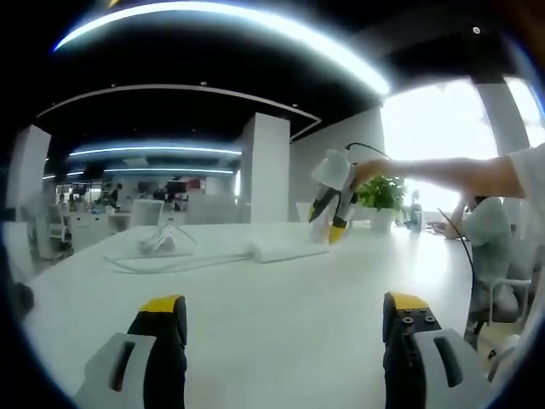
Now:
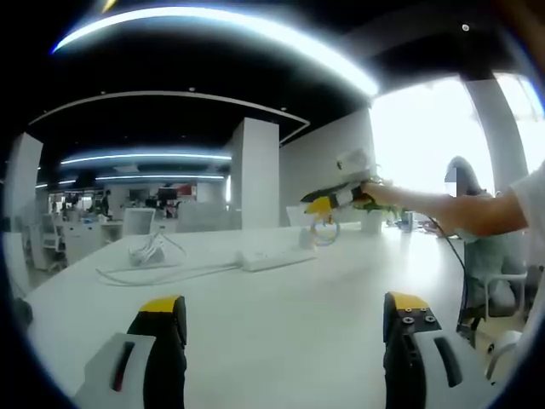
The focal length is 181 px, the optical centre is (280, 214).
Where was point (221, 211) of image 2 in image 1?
[230, 205]
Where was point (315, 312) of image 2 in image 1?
[331, 302]
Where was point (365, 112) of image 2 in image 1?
[376, 111]
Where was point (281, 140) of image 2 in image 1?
[292, 136]
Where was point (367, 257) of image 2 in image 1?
[378, 253]
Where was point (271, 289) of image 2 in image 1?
[285, 279]
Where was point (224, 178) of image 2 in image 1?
[233, 173]
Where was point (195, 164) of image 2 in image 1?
[205, 158]
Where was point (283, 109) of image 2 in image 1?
[295, 105]
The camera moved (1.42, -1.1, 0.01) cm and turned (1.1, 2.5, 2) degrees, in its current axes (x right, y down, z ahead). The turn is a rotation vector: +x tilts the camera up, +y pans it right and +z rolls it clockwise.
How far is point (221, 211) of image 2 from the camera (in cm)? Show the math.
Same point in image 1: (230, 205)
Lens distortion: small
Corrected for the turn = (230, 205) rotated by (-1.1, -2.5, -2) degrees = (221, 210)
Shift in y = 210 − 211 = -1 px, too small to triangulate
Depth by eye ≈ 126.2 cm
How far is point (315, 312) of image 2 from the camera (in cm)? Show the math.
Same point in image 1: (331, 302)
Lens distortion: too large to triangulate
Depth by eye ≈ 19.9 cm
